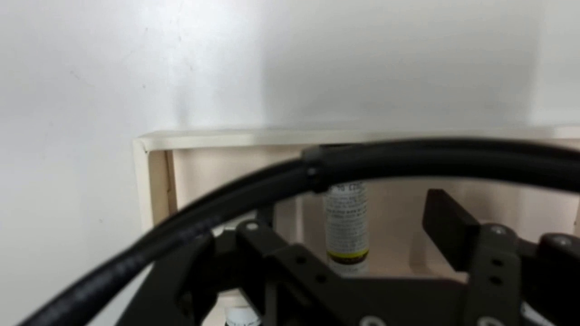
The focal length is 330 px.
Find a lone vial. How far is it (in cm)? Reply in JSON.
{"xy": [347, 217], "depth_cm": 17.3}
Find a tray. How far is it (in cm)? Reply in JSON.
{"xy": [253, 139], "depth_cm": 16.5}
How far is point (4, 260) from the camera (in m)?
0.191
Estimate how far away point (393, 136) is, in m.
0.172
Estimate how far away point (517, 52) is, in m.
0.176
